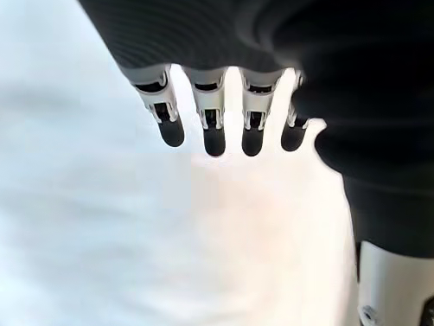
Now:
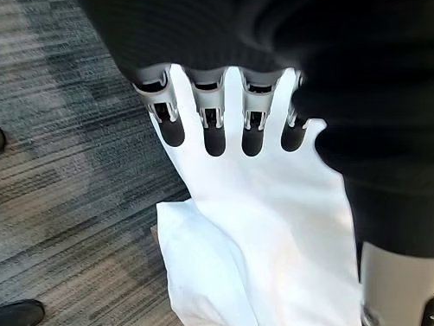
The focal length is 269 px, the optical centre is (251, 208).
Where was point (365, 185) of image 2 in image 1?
on the gripper
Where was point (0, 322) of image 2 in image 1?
out of view
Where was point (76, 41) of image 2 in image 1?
out of view
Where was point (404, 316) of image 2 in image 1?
on the gripper
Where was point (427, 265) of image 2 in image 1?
on the gripper
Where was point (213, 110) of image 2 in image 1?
on the gripper
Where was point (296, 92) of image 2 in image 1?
on the gripper
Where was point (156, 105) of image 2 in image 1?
on the gripper
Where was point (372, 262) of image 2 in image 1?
on the gripper
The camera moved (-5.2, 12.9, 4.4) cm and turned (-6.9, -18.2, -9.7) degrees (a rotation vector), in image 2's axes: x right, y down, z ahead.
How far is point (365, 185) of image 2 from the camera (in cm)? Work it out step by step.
Match in image 1: it moves with the camera, so can't triangulate
Estimated depth ≈ 7.7 cm
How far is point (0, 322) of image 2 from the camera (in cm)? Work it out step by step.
Match in image 1: out of view, so can't triangulate
Estimated depth ≈ 48.3 cm
